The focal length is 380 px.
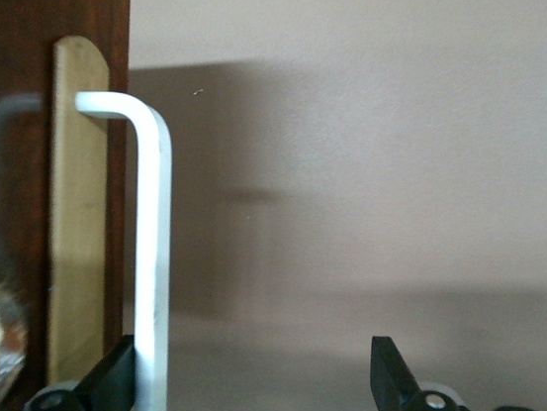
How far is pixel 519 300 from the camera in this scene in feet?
0.77

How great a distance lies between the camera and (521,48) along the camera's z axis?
0.764ft

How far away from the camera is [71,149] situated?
0.461ft

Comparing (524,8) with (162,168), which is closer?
(162,168)

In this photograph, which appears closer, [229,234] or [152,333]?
[152,333]

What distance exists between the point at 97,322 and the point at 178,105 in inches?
6.94

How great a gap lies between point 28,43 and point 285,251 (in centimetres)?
18.8

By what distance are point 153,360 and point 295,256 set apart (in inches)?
5.65

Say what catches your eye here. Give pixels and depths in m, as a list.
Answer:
- handle (151, 265): 0.134 m

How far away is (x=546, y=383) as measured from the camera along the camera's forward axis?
233 mm

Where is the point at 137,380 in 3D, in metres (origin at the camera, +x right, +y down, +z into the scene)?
(-0.049, 0.064, 0.141)

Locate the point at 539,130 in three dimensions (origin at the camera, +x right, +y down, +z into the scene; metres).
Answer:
(0.166, -0.047, 0.231)

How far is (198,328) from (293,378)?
0.253 feet

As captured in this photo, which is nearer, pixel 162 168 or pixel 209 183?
pixel 162 168

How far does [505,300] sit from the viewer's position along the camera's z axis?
0.24 meters

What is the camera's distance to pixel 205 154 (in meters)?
0.28

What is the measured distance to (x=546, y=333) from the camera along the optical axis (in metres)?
0.23

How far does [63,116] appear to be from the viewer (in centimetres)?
13.6
